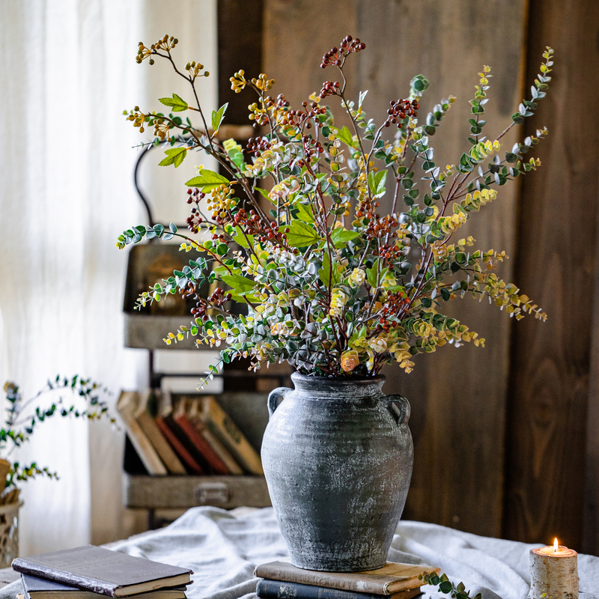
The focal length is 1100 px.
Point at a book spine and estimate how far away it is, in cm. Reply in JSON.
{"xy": [320, 579], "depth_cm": 153.0}
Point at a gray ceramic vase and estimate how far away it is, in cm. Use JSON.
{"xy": [337, 469], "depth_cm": 151.9}
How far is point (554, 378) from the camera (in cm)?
258.7
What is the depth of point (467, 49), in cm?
259.5
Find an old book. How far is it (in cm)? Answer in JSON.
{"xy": [350, 579], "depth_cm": 151.5}
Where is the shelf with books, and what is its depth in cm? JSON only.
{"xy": [192, 450], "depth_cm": 237.2}
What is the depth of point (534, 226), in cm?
258.7
